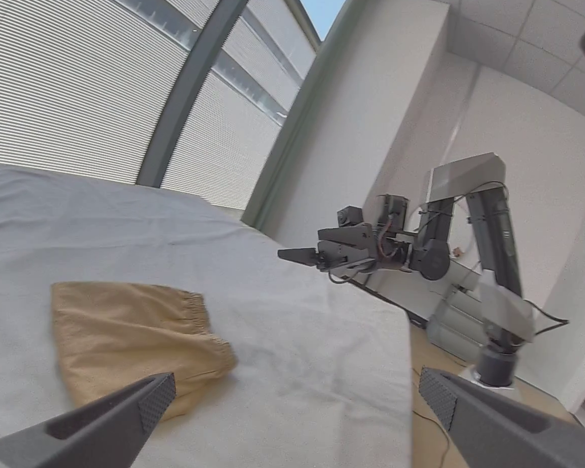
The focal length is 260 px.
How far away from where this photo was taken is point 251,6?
1353mm

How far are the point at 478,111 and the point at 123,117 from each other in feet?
10.51

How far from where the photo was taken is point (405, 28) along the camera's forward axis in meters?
1.90

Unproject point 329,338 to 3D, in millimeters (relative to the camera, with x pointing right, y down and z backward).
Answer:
(93, 261, -621)

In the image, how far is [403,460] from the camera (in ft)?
1.04

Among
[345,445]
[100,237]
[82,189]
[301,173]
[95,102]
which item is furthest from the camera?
[301,173]

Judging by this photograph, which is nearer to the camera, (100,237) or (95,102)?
(100,237)

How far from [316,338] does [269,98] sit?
183.6 centimetres

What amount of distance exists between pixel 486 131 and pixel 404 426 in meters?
3.03

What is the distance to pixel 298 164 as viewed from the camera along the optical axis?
87.56 inches

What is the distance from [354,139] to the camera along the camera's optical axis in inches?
81.95

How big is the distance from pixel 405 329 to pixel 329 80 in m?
2.10

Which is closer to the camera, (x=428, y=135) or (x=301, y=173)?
(x=301, y=173)

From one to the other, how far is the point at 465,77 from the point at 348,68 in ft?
4.91

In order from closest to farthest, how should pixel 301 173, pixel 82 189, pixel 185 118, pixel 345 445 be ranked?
pixel 345 445 < pixel 82 189 < pixel 185 118 < pixel 301 173

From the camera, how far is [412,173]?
2.58m

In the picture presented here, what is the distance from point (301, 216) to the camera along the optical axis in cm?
222.9

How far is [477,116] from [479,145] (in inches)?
13.51

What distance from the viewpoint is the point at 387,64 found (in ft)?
6.45

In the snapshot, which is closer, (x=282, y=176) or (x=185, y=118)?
(x=185, y=118)

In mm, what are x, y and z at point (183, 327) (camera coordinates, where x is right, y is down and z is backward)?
(-171, 145, -378)

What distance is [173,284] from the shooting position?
544mm

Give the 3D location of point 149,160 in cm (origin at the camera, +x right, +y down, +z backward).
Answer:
(-82.8, -43.0, -137.0)
